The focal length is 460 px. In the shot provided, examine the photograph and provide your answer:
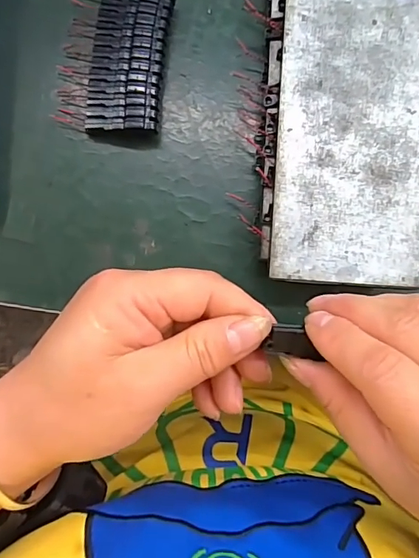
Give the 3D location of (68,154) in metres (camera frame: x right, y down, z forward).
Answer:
(-0.076, -0.068, 0.251)

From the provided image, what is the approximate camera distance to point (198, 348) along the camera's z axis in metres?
0.18

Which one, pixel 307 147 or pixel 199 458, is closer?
pixel 307 147

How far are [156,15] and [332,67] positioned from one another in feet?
0.32

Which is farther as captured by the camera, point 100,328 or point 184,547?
point 184,547

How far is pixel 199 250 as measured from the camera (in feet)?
0.84

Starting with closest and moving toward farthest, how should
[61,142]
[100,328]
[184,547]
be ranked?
[100,328] → [184,547] → [61,142]

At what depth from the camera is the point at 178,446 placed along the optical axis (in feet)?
0.97

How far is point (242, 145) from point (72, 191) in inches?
3.85

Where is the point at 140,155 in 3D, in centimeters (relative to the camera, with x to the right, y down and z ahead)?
(-3.8, -6.9, 25.4)

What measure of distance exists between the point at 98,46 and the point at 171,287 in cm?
15.0

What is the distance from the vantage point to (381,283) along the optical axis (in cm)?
23.1

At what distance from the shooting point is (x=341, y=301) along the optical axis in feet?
0.63

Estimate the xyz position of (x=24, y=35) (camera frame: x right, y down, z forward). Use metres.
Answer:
(-0.103, -0.137, 0.255)

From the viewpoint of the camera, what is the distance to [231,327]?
187 millimetres

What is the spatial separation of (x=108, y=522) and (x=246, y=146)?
0.660ft

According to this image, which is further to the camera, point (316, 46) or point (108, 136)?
point (108, 136)

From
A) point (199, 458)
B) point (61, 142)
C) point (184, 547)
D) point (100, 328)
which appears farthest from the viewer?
point (199, 458)

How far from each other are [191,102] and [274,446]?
21.8 centimetres

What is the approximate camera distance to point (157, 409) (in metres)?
0.18

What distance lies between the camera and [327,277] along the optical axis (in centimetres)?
23.0

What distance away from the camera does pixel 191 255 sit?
0.837 feet

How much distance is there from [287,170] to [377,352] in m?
0.11
